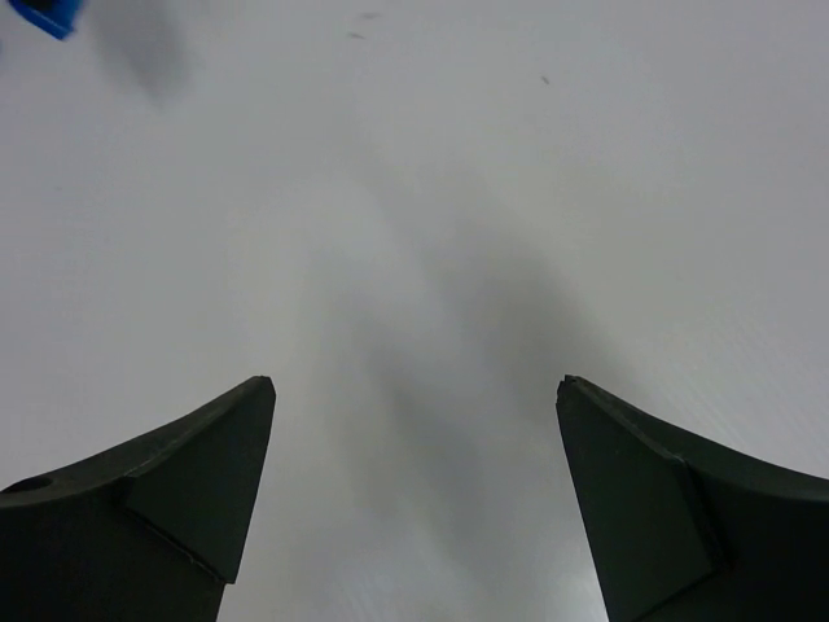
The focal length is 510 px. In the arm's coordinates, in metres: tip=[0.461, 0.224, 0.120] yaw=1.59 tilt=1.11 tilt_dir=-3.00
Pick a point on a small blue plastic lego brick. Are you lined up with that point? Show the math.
Small blue plastic lego brick: pixel (56, 25)
Going straight down, the gripper lands at: (479, 415)
Error right in the picture: about -0.217 m
Error up in the picture: about 0.216 m
Picture right, in the arm's axes = (cos(yaw), sin(yaw)) = (cos(1.59), sin(1.59)) = (-0.019, 1.000)
Picture up, in the arm's axes = (-sin(yaw), cos(yaw)) = (-1.000, -0.019)
Move = error right * picture right + error up * picture up = -0.217 * (-0.019, 1.000) + 0.216 * (-1.000, -0.019) = (-0.212, -0.221) m
Target = tip + move = (0.461, 0.224) + (-0.212, -0.221) = (0.249, 0.003) m
Length of the move = sqrt((-0.212)^2 + (-0.221)^2) = 0.306 m
Lined up (within 0.02 m)? 0.306 >= 0.02, so no
